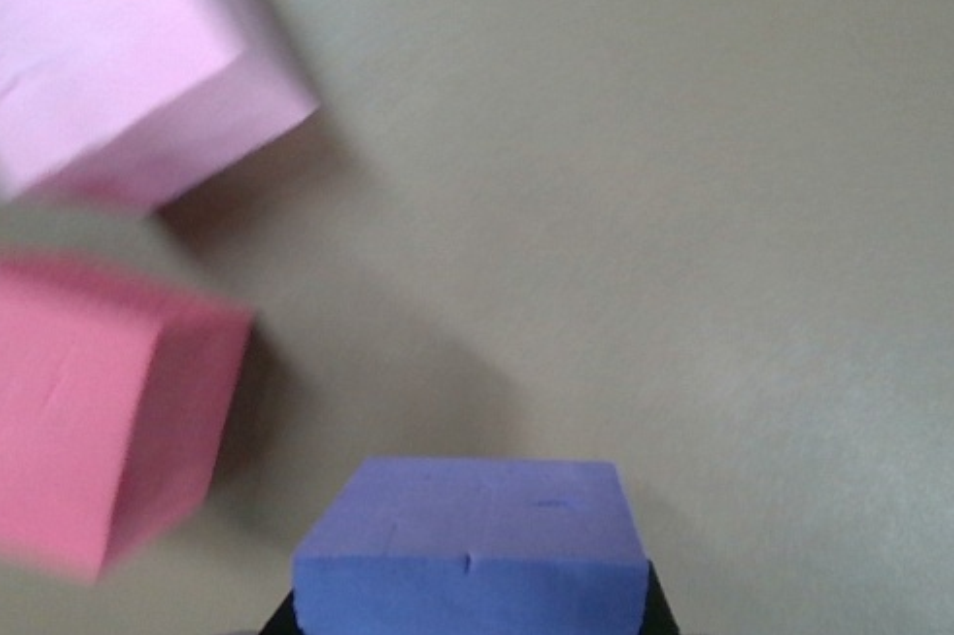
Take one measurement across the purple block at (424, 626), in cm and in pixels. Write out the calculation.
Physical span ~ 5.5 cm
Opposite edges: (302, 626), (638, 626)
Apparent span = 638 - 302 = 336 px
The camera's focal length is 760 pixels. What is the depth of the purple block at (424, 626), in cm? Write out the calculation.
Distance = focal length * physical span / apparent span = 760 * 5.5 / 336 = 12.4 cm
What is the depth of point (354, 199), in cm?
22.1
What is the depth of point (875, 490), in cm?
23.1
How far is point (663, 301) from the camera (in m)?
0.225
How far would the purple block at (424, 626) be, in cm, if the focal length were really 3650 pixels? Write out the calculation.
Distance = focal length * physical span / apparent span = 3650 * 5.5 / 336 = 59.7 cm
